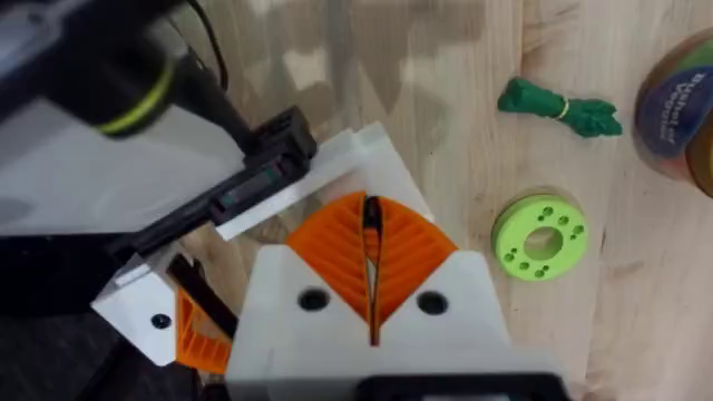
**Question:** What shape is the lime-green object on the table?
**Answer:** Round, with a central hole.

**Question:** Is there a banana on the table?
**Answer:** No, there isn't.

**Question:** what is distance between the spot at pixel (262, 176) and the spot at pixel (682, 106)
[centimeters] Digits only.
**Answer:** 31.1

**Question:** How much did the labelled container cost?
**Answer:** Can't tell from the photo.

